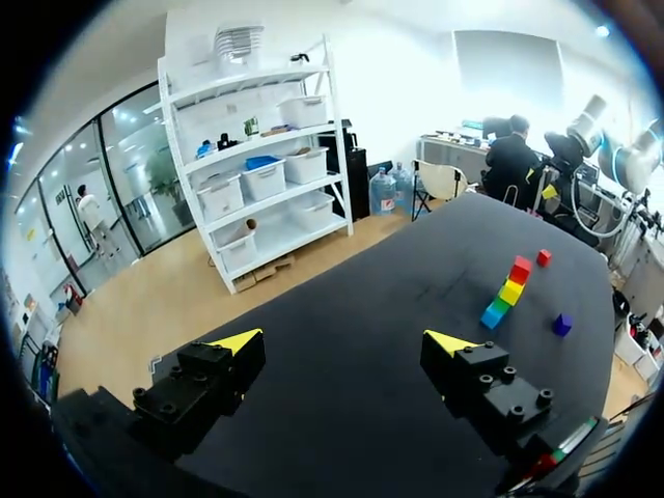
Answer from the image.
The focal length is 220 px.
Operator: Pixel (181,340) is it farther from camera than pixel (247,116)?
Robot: no
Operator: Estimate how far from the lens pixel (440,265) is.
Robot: 0.446 m
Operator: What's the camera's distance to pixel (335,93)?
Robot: 1.166 m
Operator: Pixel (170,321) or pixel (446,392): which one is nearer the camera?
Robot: pixel (446,392)
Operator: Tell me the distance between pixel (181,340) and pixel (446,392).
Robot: 1.608 m
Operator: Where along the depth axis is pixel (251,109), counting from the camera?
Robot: 1.345 m
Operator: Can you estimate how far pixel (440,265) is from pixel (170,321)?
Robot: 1.767 m
